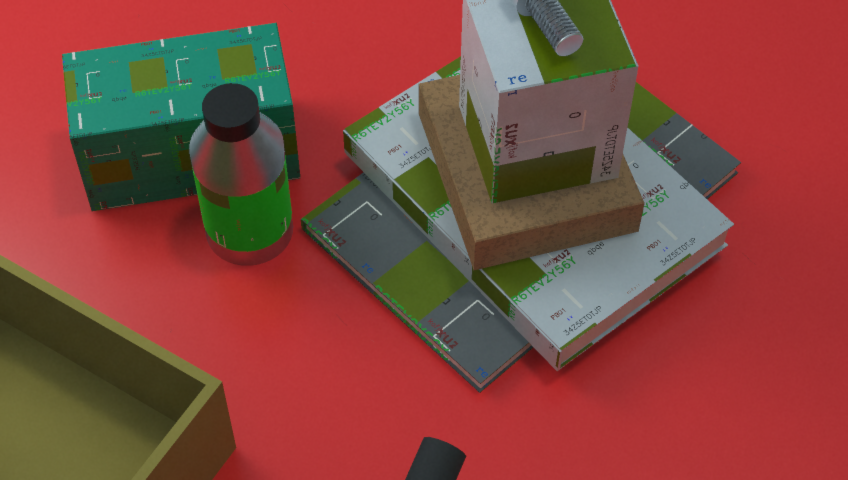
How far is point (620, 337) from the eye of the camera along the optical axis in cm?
89.5

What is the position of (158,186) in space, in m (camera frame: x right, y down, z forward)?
(-0.157, -0.032, 0.934)

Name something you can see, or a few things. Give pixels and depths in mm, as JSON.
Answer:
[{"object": "bottle", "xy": [241, 178], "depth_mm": 852}, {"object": "box", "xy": [544, 98], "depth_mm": 800}]

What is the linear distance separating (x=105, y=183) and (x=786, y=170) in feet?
1.344

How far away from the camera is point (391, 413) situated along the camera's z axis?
868 mm

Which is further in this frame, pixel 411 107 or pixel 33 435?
pixel 411 107

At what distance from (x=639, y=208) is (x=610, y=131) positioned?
0.057 metres

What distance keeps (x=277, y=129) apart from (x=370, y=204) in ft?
0.291

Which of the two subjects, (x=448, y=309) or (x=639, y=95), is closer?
(x=448, y=309)

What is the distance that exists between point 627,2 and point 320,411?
0.357 metres

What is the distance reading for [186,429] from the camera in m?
0.780

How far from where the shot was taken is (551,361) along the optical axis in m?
0.869

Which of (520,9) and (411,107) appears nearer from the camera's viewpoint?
(520,9)

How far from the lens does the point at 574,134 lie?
0.833 metres

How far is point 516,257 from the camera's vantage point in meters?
0.880

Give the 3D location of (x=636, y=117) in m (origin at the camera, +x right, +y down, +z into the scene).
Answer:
(0.131, -0.075, 0.969)

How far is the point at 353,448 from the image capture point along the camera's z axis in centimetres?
85.6

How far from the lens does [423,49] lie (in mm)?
1013
